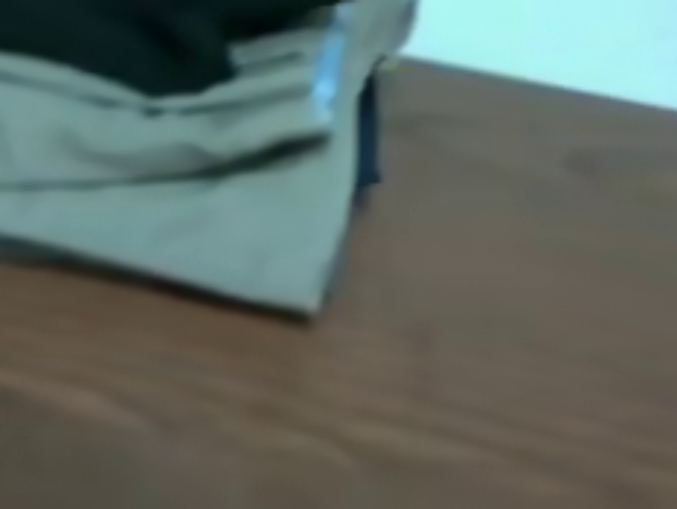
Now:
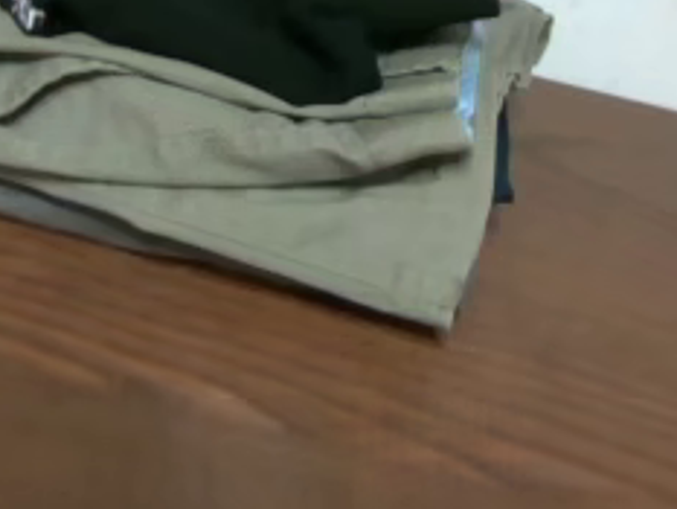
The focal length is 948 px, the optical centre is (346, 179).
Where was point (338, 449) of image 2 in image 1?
[208, 441]
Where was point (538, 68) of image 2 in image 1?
[407, 47]
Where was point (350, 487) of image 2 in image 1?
[220, 478]
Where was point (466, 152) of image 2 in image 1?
[325, 136]
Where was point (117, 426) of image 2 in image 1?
out of view
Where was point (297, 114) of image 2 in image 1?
[152, 107]
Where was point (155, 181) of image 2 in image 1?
[8, 183]
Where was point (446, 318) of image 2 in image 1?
[312, 303]
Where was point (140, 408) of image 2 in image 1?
[2, 416]
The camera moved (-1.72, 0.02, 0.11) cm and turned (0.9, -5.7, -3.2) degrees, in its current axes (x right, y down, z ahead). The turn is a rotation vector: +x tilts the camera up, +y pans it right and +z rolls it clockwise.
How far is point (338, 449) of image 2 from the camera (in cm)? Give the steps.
In image 1: (208, 441)
Lens distortion: small
Corrected for the turn = (208, 441) rotated by (-0.9, 5.7, 3.2) degrees = (288, 449)
Parallax in x = 288 - 338 = -50 px
Pixels from centre = 288 - 346 = -58 px
Depth = (focal length * move right - pixels from centre * move ahead) / parallax = (948 * (-1.72) - (-58) * 0.11) / (-50) = (-1630.56 - (-6.38)) / (-50) = -1624.18 / (-50) = 32.5 cm
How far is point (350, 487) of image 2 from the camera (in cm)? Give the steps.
In image 1: (220, 478)
Lens distortion: small
Corrected for the turn = (220, 478) rotated by (-0.9, 5.7, 3.2) degrees = (298, 487)
Parallax in x = 298 - 350 = -52 px
Pixels from centre = 298 - 346 = -48 px
Depth = (focal length * move right - pixels from centre * move ahead) / parallax = (948 * (-1.72) - (-48) * 0.11) / (-52) = (-1630.56 - (-5.28)) / (-52) = -1625.28 / (-52) = 31.3 cm
